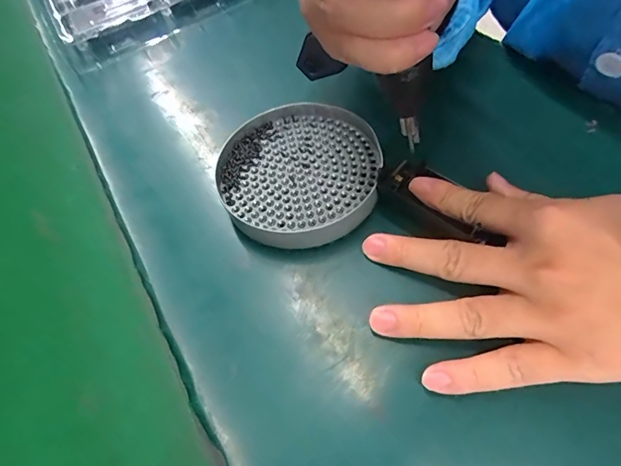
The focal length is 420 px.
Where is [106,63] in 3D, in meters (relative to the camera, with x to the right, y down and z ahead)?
(-0.203, -0.169, 0.416)

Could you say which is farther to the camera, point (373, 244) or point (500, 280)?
point (373, 244)

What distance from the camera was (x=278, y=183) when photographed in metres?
0.291

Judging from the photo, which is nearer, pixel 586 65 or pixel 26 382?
pixel 26 382

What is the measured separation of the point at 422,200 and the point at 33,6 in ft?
1.741

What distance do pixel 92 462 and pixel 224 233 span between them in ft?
0.497

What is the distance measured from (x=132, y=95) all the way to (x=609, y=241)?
382 millimetres

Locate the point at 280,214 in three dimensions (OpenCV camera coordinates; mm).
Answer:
(-20, -12, 276)

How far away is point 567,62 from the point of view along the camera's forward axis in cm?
30.6

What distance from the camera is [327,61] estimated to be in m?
0.289

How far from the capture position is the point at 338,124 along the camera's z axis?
1.033ft

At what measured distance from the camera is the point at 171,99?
0.376m

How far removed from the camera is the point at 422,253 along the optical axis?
240mm

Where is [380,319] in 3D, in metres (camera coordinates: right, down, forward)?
(0.039, 0.048, 0.230)

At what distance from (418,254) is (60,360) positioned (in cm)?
23.3

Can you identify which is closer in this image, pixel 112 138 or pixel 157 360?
pixel 157 360

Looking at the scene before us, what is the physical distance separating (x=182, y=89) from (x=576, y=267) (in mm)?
342

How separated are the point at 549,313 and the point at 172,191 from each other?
0.259 meters

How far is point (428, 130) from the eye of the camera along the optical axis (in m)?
0.350

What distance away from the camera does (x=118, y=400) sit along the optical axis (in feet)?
0.808

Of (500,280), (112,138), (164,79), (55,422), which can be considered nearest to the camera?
(500,280)

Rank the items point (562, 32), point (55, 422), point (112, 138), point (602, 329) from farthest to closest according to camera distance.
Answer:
point (112, 138) → point (562, 32) → point (55, 422) → point (602, 329)

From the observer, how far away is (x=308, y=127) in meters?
0.316
